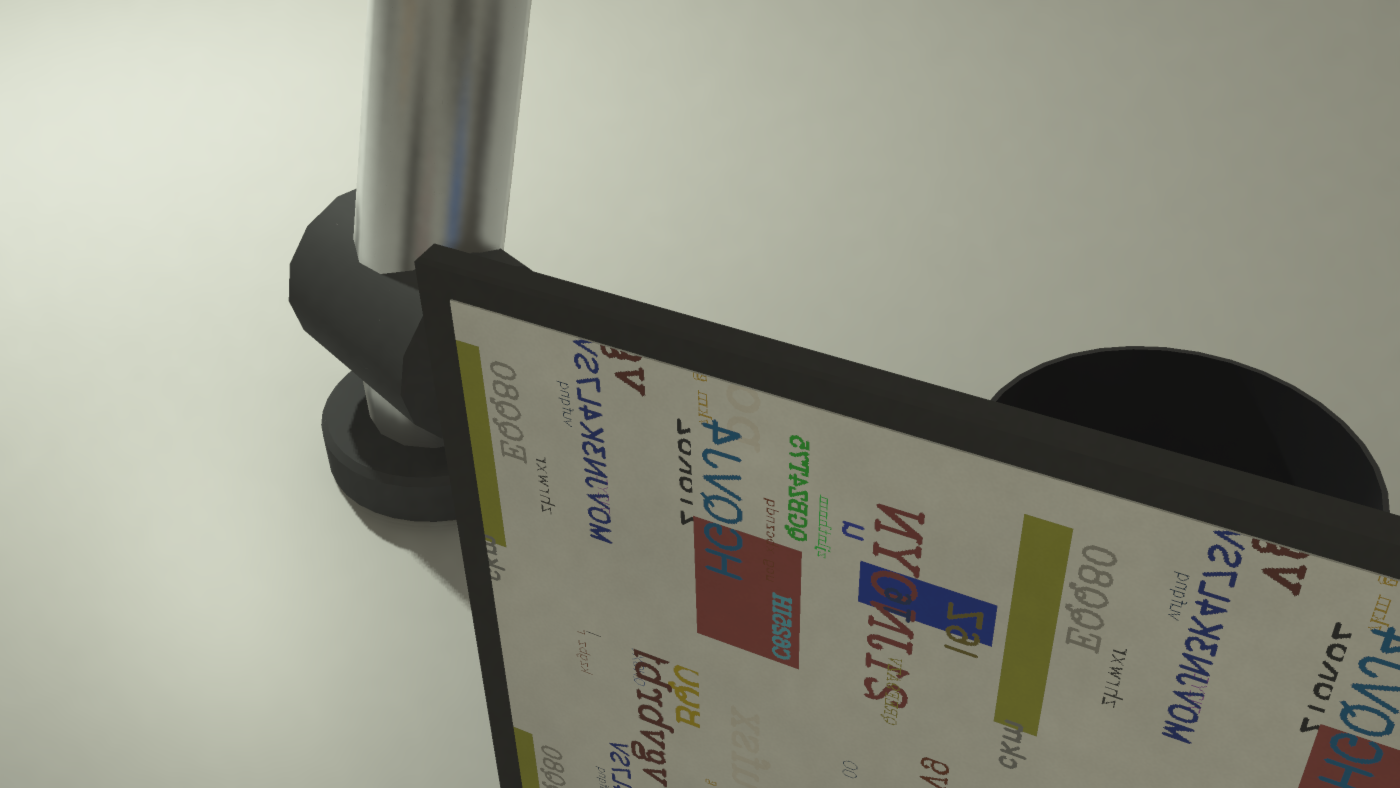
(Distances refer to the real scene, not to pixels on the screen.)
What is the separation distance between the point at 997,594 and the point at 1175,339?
2.471 feet

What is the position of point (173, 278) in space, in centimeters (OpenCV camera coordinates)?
(-37.2, -8.2, 113.0)

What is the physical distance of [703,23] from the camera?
141.8 cm

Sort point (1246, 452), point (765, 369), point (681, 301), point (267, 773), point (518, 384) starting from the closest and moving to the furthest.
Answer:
1. point (765, 369)
2. point (518, 384)
3. point (267, 773)
4. point (1246, 452)
5. point (681, 301)

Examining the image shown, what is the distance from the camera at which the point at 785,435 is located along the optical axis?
13.62 inches

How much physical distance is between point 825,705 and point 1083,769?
64 mm

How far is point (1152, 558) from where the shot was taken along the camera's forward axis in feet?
1.05

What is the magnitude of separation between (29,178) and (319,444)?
0.43 m

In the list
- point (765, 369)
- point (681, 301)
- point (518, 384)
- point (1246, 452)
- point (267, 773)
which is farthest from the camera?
point (681, 301)

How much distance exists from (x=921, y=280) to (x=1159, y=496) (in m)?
0.81

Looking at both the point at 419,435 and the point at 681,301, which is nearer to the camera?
the point at 419,435

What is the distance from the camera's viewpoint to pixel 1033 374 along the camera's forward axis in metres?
0.85

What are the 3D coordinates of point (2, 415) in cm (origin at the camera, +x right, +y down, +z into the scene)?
(-44.4, 1.4, 101.7)

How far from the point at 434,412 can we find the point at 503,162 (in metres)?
0.14

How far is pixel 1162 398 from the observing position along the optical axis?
0.88 m

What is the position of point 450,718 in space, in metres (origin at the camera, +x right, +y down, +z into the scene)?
(-0.128, 0.166, 0.821)

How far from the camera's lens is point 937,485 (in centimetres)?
33.4

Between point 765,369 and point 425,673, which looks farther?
point 425,673

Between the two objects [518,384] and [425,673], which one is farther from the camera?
[425,673]

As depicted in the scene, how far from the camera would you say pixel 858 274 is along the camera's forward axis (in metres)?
1.12

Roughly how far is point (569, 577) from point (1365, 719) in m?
0.19

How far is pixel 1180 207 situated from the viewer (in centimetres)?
117.3

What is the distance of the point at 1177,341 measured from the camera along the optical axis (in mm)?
1050
